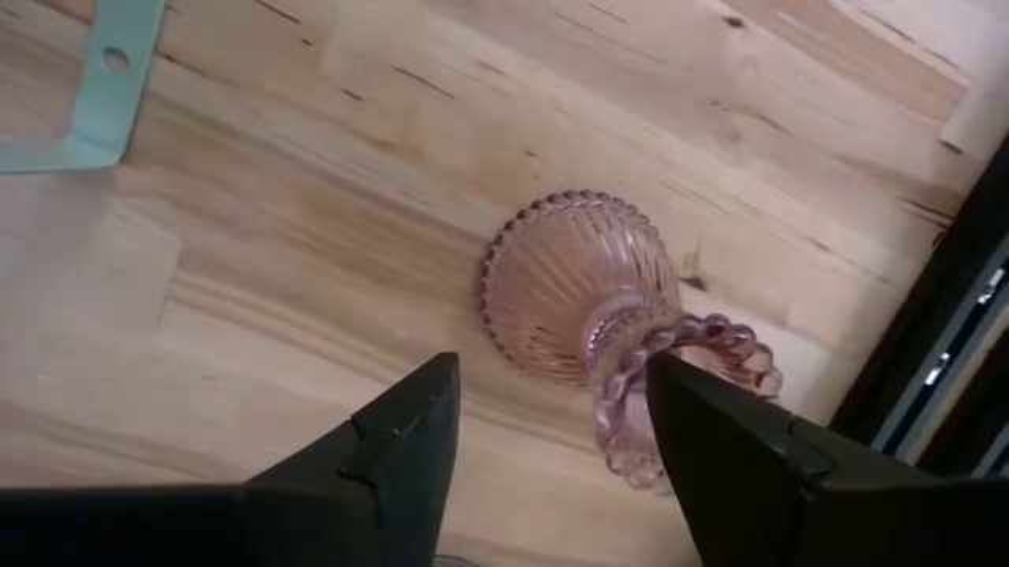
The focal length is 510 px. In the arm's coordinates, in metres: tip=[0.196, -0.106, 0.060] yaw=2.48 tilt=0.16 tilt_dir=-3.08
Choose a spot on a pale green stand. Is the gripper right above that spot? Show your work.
Pale green stand: pixel (92, 144)
Going straight down, the gripper lands at: (525, 295)
Offset right in the image ≈ -0.127 m
Offset up in the image ≈ 0.047 m
Image right, in the arm's axes = (cos(yaw), sin(yaw)) = (cos(2.48), sin(2.48)) = (-0.789, 0.614)
Image up, in the arm's axes = (-sin(yaw), cos(yaw)) = (-0.614, -0.789)
Move = offset right * image right + offset up * image up = -0.127 * (-0.789, 0.614) + 0.047 * (-0.614, -0.789) = (0.071, -0.115) m
Target = tip + move = (0.196, -0.106) + (0.071, -0.115) = (0.267, -0.221) m
Length of the move = sqrt(0.071^2 + (-0.115)^2) = 0.135 m
Lined up (within 0.02 m)? 0.135 >= 0.02, so no
